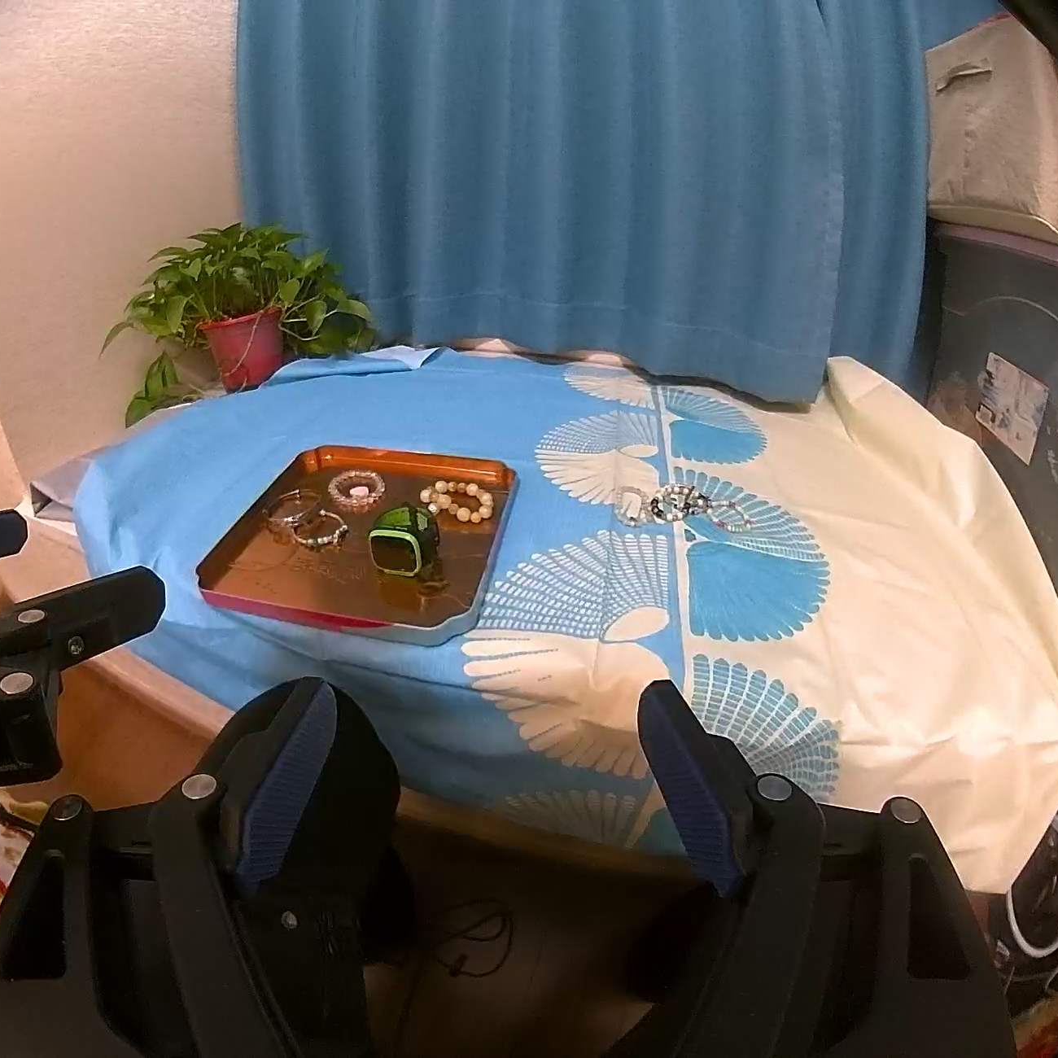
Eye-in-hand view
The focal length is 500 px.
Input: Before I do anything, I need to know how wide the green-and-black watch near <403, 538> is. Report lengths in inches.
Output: roughly 2.2 in
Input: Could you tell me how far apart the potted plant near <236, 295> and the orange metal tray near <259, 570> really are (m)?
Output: 0.543 m
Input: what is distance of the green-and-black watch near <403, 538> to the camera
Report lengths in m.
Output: The green-and-black watch near <403, 538> sits about 0.379 m away.
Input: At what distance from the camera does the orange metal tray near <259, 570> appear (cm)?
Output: 41.0 cm from the camera.
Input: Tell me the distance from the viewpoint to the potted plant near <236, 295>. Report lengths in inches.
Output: Somewhere near 26.3 in.
